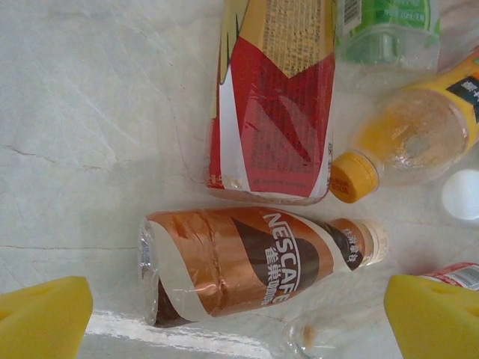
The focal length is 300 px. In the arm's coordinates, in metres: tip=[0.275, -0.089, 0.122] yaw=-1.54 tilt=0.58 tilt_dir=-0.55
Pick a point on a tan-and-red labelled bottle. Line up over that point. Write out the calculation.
Tan-and-red labelled bottle: at (213, 263)
Where the gripper would land: (204, 260)
Error right in the image ≈ 0.004 m
Error up in the image ≈ -0.002 m
Image right, in the arm's axes = (cos(yaw), sin(yaw)) = (cos(-1.54), sin(-1.54)) = (0.031, -1.000)
Image up, in the arm's axes = (-sin(yaw), cos(yaw)) = (1.000, 0.031)
Move = error right × image right + error up × image up = 0.004 × (0.031, -1.000) + (-0.002) × (1.000, 0.031) = (-0.002, -0.004) m
Goal = tip + move = (0.275, -0.089) + (-0.002, -0.004) = (0.273, -0.093) m
Length of the move = √((-0.002)² + (-0.004)²) = 0.004 m
Already lined up (within 0.02 m)? 0.004 < 0.02, so yes
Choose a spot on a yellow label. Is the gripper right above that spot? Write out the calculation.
Yellow label: at (458, 85)
Where the gripper would land: (204, 260)
Error right in the image ≈ 0.170 m
Error up in the image ≈ 0.098 m
Image right, in the arm's axes = (cos(yaw), sin(yaw)) = (cos(-1.54), sin(-1.54)) = (0.031, -1.000)
Image up, in the arm's axes = (-sin(yaw), cos(yaw)) = (1.000, 0.031)
Move = error right × image right + error up × image up = 0.170 × (0.031, -1.000) + 0.098 × (1.000, 0.031) = (0.103, -0.167) m
Goal = tip + move = (0.275, -0.089) + (0.103, -0.167) = (0.378, -0.256) m
Length of the move = √(0.103² + (-0.167)²) = 0.196 m
Lined up (within 0.02 m)? 0.196 ≥ 0.02, so no
